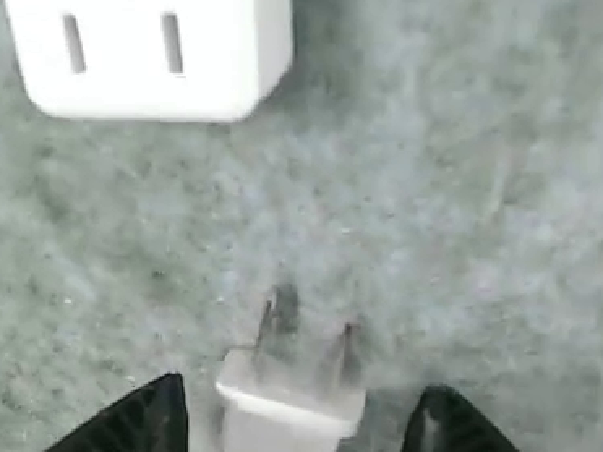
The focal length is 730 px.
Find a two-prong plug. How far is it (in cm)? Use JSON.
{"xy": [279, 422], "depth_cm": 12.5}
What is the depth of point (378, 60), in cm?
9.6
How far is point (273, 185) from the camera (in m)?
0.110
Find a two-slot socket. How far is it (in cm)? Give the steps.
Location: (146, 2)
Edge pixels: (7, 8), (292, 8)
Size in pixels = 292 - 7 = 285 px
Real size ≈ 3.4 cm
Distance from the camera = focal length × real size / size in pixels = 730 × 3.4 / 285 = 8.7 cm
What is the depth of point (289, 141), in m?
0.105
